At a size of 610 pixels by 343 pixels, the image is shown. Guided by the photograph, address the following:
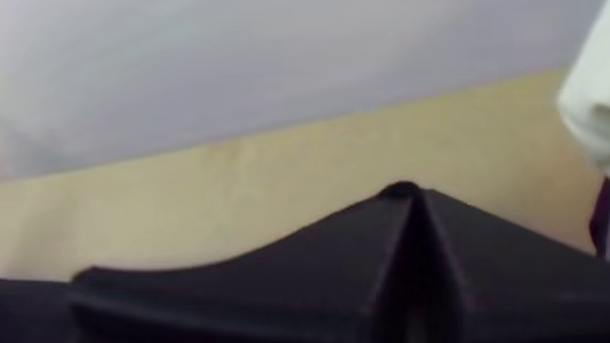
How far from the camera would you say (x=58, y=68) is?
516 mm

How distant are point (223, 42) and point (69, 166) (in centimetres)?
42.5

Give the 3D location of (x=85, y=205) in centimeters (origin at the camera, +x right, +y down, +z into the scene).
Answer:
(-24.4, 4.6, 51.0)

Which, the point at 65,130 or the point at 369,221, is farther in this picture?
the point at 65,130

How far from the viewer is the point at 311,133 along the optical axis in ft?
1.222

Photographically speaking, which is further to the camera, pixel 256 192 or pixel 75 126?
pixel 75 126

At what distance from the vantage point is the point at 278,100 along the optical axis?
48.2 cm

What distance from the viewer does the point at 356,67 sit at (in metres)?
0.424

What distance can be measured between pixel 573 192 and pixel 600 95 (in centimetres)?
18.1

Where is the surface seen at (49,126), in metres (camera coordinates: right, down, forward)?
(-0.365, -0.044, 0.632)

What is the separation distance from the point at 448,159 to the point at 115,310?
27.3cm

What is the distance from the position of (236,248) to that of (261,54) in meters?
0.178

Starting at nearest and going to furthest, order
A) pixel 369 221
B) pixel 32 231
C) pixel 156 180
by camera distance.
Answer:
pixel 369 221, pixel 156 180, pixel 32 231

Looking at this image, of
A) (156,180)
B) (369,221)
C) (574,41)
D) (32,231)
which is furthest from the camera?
(32,231)

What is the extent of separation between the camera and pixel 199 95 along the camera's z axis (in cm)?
50.3

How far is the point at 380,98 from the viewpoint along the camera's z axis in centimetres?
45.0

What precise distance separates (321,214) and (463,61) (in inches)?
7.18

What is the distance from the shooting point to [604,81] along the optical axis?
0.263 ft

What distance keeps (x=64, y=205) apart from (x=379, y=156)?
406 mm

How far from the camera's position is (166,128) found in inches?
22.19

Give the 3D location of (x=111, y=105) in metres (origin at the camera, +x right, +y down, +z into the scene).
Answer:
(-0.232, -0.066, 0.553)

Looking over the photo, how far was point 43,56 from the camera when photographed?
0.504 m
